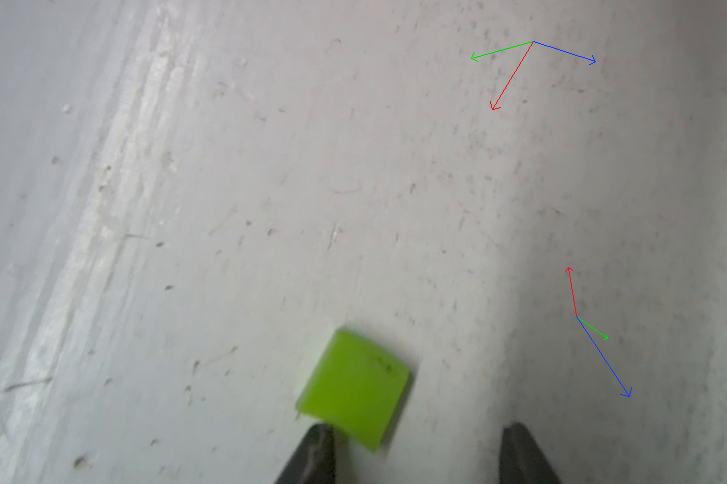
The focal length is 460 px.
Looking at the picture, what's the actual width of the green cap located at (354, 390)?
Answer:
Around 0.020 m
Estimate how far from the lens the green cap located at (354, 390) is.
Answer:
Around 0.098 m
